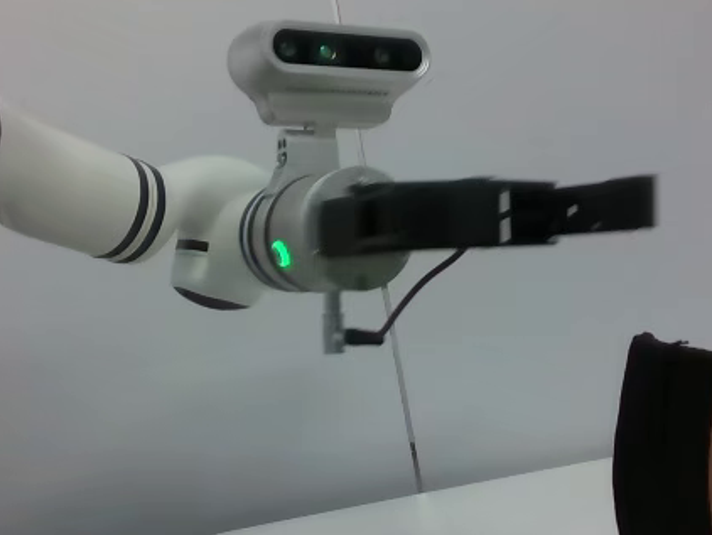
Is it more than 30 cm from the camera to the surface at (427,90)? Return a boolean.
true
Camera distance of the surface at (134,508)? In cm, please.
82.8 cm or so.
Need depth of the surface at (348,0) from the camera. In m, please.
It's 0.776 m away.
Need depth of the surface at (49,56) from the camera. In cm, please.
77.7 cm from the camera.
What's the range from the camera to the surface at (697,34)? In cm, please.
78.9 cm, roughly.
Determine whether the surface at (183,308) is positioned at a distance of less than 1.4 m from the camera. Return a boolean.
true
